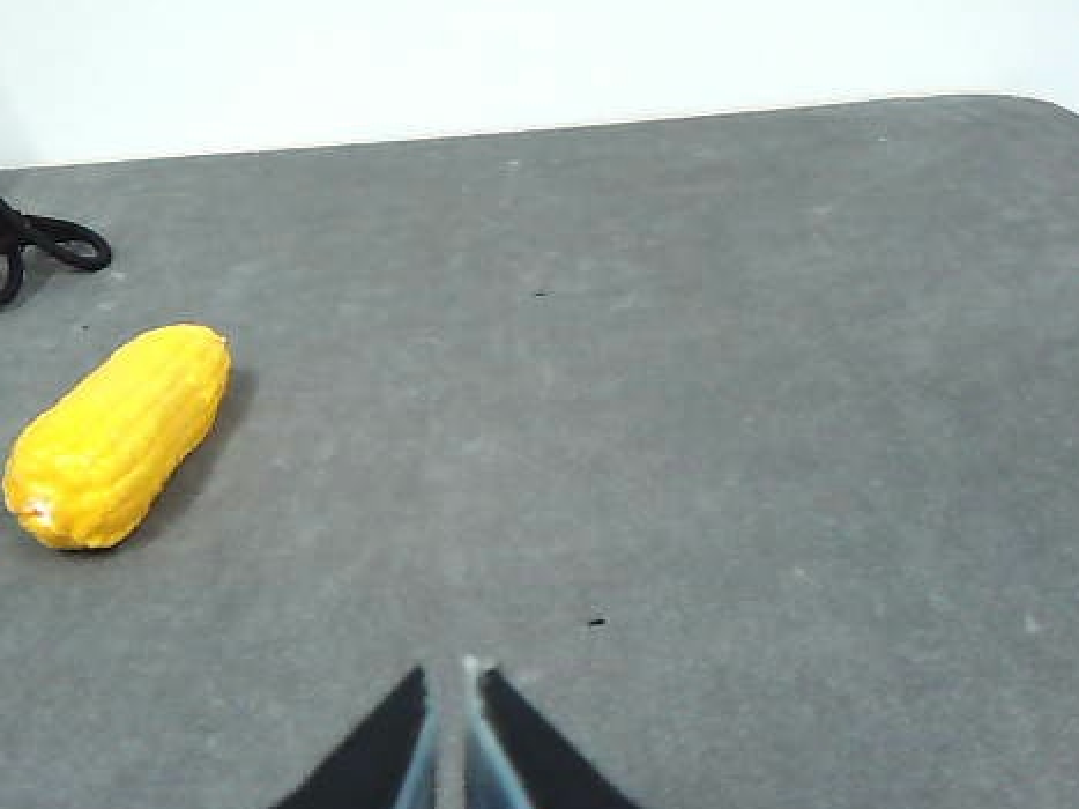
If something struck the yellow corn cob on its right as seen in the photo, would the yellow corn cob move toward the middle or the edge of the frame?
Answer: The edge
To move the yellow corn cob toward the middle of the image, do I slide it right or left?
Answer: Right
